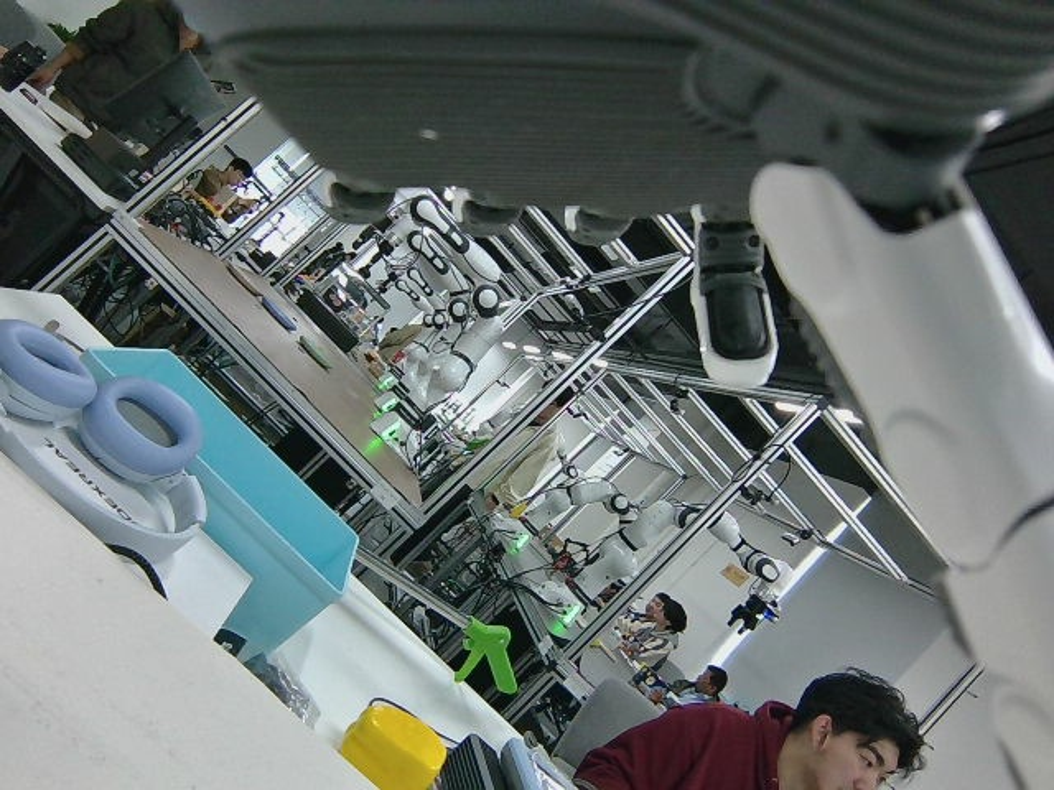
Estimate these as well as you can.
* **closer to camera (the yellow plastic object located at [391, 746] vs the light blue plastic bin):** the yellow plastic object
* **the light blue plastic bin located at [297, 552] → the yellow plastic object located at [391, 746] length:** 11.1 inches
